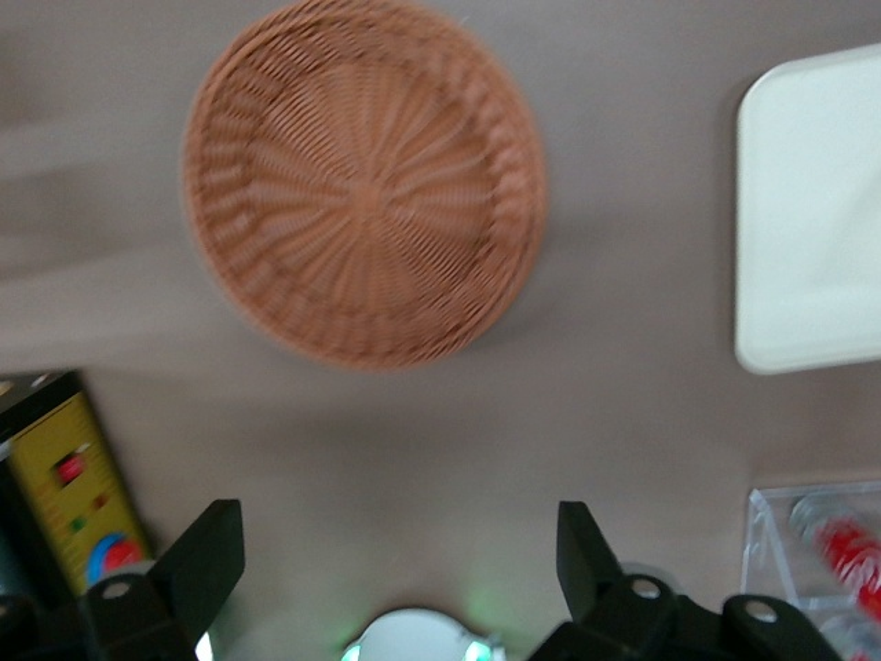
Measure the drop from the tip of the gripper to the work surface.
35.5cm.
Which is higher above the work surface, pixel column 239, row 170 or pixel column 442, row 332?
Pixel column 442, row 332.
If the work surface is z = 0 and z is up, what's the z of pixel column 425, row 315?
2.2cm.
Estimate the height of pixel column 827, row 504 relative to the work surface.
1.8cm.
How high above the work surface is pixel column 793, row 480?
0.0cm.
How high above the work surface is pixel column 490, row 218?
1.6cm.
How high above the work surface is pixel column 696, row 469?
0.0cm.
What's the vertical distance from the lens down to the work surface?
48.6cm.
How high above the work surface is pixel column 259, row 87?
2.7cm.
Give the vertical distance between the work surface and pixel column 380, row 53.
1.8cm.
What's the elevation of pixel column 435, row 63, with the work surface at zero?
2.7cm.
